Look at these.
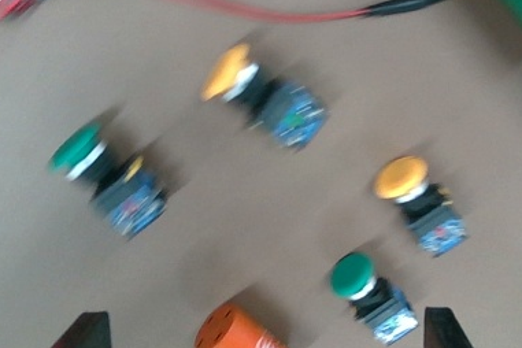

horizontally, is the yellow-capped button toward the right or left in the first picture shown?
right

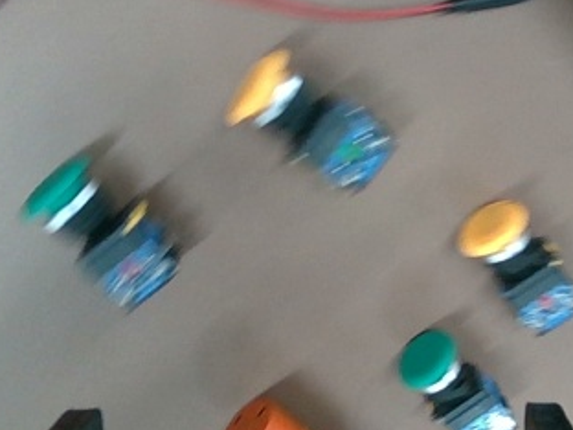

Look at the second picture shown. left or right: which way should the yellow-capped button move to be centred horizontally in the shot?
left

